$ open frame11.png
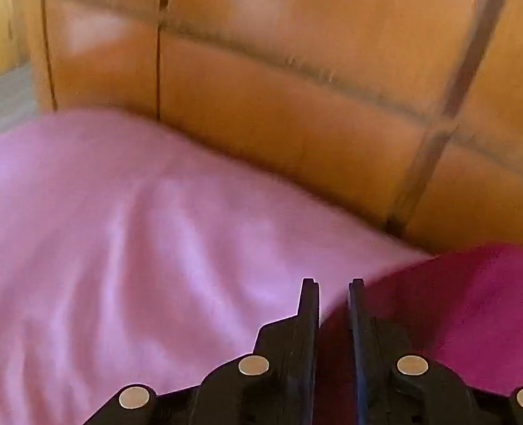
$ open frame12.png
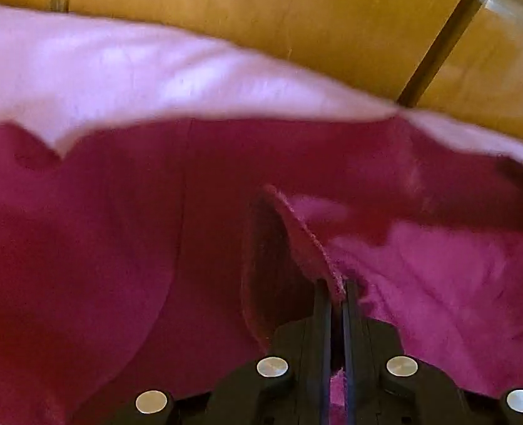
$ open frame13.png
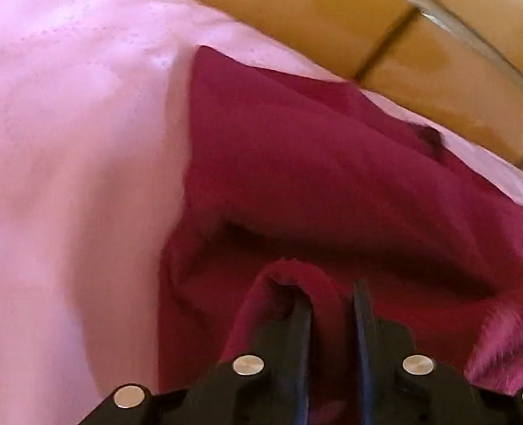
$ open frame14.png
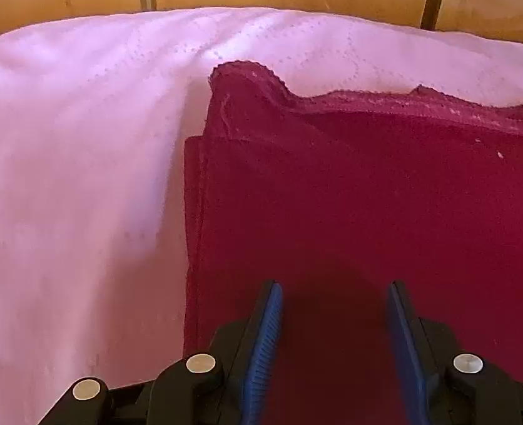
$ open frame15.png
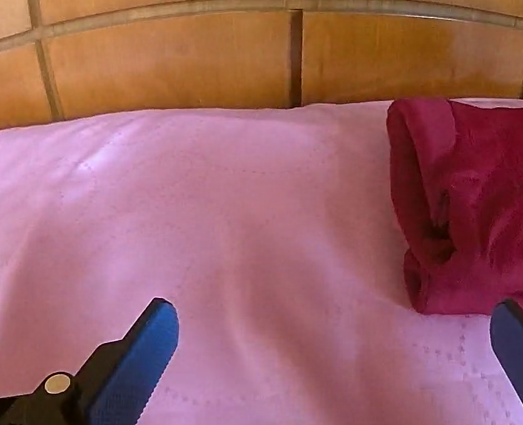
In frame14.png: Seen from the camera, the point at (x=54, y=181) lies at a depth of 22.7 centimetres.
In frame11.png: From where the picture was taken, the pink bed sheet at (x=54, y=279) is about 30.6 centimetres away.
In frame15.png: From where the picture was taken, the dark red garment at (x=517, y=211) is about 21.4 centimetres away.
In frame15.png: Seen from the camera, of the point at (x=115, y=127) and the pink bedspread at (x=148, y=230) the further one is the point at (x=115, y=127).
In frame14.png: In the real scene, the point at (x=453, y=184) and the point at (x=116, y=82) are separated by 26.7 centimetres, point to point.
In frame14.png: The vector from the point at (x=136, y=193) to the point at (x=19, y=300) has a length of 9.2 centimetres.
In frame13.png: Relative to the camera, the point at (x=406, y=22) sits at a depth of 40.4 centimetres.
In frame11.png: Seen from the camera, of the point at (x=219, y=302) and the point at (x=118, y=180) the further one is the point at (x=118, y=180).
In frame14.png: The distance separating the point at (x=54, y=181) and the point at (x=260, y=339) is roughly 19.5 centimetres.
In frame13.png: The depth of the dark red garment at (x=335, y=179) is 21.9 centimetres.
